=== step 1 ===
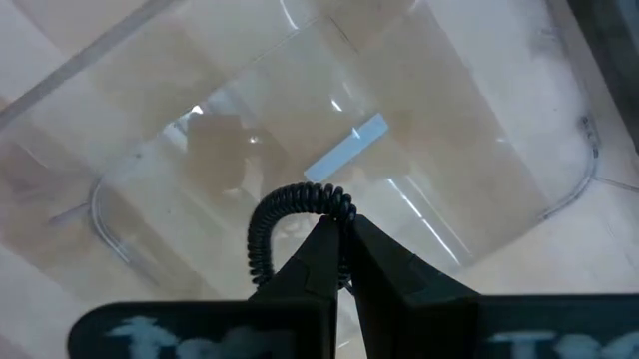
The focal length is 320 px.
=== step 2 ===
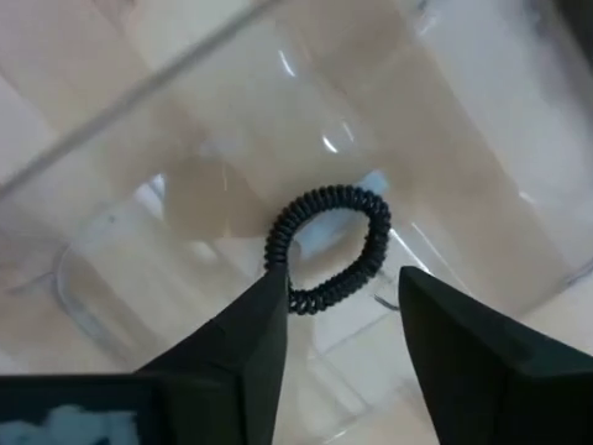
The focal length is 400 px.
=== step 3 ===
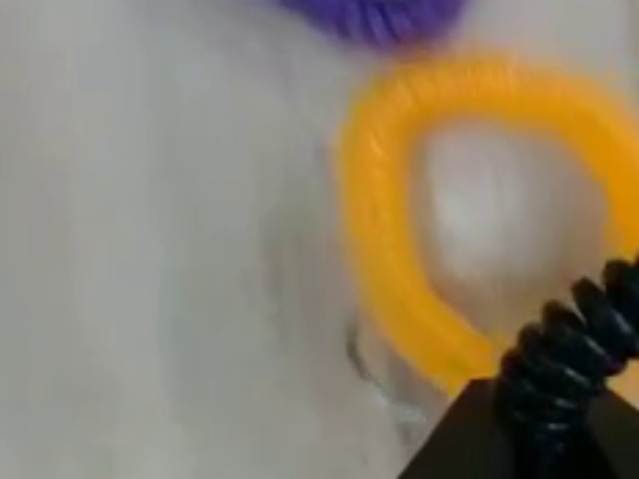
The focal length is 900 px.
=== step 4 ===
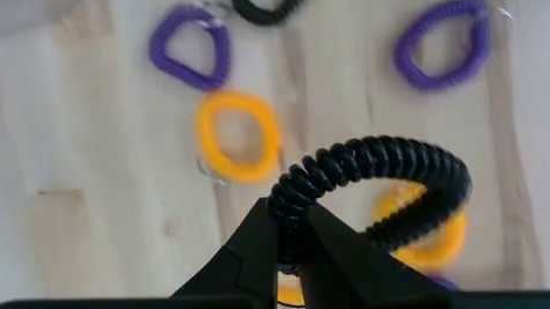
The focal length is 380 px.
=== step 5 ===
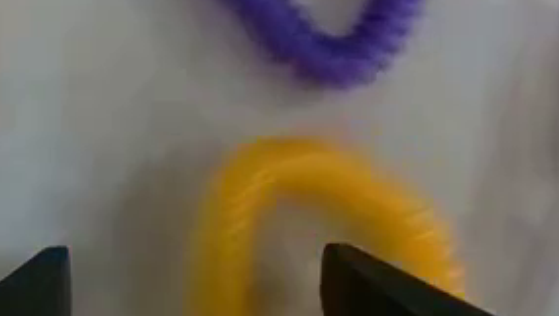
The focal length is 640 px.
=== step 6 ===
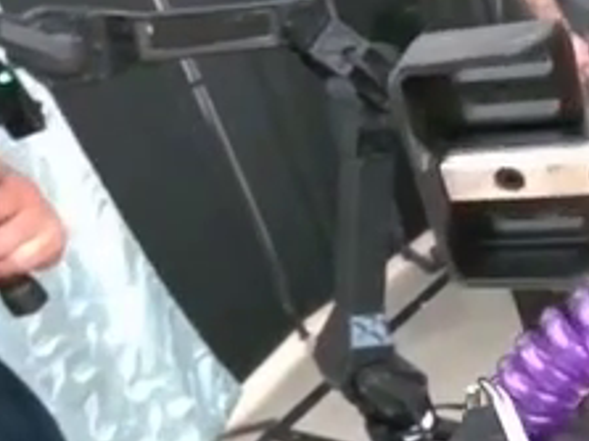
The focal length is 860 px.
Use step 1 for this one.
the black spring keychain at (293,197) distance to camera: 11.2 cm
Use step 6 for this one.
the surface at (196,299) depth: 273.8 cm
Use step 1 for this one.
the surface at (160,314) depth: 3.4 cm
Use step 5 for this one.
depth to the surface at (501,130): 13.0 cm
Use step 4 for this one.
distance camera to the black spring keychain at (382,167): 10.0 cm
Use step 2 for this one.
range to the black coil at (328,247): 18.0 cm
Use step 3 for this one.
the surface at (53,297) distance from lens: 16.0 cm
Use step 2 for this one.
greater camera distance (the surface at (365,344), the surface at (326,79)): The surface at (365,344)
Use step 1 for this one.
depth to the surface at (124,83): 14.1 cm
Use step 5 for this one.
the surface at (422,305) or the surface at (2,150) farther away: The surface at (2,150)
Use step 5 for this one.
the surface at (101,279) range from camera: 11.0 cm
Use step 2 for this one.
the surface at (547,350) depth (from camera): 6.1 cm
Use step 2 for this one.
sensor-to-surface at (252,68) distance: 16.2 cm
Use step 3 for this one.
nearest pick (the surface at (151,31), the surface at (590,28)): The surface at (590,28)
